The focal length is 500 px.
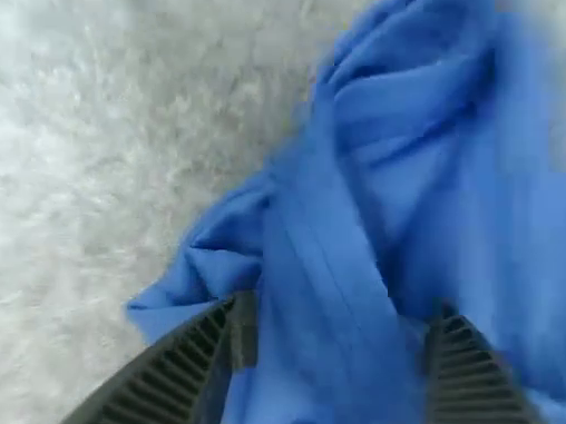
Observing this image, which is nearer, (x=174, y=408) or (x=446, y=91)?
(x=174, y=408)

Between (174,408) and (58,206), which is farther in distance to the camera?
(58,206)

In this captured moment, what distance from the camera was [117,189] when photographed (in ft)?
0.536

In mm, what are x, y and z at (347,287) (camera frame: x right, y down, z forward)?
(17, 20, 130)

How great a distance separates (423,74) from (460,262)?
52 mm

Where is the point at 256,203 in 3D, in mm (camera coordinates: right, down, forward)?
(-7, -2, 139)

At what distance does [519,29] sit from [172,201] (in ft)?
0.364

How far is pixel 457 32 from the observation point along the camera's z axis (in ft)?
0.426

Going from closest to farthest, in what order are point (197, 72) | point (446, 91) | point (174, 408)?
point (174, 408) < point (446, 91) < point (197, 72)

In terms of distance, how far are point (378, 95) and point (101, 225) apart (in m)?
0.097

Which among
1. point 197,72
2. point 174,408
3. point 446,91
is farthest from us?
point 197,72

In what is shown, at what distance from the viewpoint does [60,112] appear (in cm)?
15.7

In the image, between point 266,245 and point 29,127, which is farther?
point 29,127

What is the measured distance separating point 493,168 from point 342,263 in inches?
1.90

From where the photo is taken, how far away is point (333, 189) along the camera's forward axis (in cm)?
13.0

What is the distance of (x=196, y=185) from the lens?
0.537ft

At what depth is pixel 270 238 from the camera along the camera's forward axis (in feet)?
0.448

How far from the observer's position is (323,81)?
13.0 centimetres

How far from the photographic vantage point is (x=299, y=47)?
0.508 feet

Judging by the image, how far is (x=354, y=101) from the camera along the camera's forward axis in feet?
0.425

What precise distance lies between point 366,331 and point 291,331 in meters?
0.020

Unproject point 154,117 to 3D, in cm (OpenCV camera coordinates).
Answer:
(-4.0, -2.9, 15.8)

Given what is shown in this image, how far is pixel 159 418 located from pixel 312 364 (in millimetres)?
58
